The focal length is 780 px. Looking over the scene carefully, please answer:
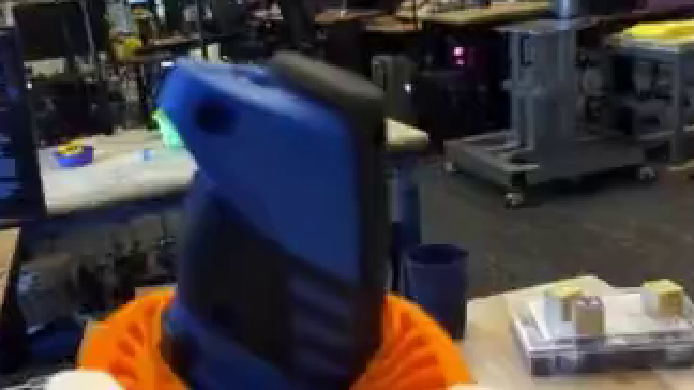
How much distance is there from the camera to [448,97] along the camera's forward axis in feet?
17.104

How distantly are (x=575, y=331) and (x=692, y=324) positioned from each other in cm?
12.3

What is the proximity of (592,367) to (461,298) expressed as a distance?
0.165 meters

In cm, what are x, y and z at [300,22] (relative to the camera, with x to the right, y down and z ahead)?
(-34.3, -124.2, 575.5)

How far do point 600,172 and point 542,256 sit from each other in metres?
1.179

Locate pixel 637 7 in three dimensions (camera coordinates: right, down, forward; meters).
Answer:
(1.748, -1.134, 5.107)

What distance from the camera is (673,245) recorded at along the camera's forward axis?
3452mm

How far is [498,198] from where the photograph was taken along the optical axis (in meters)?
4.256

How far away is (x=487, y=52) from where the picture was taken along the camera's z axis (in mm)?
5209

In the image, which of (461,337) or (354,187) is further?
(461,337)

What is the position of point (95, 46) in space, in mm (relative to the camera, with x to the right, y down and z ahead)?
(-1516, -900, 4648)

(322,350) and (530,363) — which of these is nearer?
(322,350)

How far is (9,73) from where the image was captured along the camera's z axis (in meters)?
1.394

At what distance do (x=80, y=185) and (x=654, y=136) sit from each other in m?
3.478

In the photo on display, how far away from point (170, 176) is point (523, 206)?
2335mm

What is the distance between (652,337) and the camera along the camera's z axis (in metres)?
0.871

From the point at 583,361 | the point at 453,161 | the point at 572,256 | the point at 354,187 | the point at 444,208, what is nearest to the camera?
the point at 354,187

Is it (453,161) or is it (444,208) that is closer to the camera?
(444,208)

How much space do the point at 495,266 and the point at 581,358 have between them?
257.8 cm

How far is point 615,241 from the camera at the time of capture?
3.555 meters

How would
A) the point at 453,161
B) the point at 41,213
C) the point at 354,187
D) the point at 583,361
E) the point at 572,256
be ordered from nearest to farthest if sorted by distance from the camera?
the point at 354,187 → the point at 583,361 → the point at 41,213 → the point at 572,256 → the point at 453,161

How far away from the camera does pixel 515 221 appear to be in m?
3.905

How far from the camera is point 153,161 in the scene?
242.9 centimetres
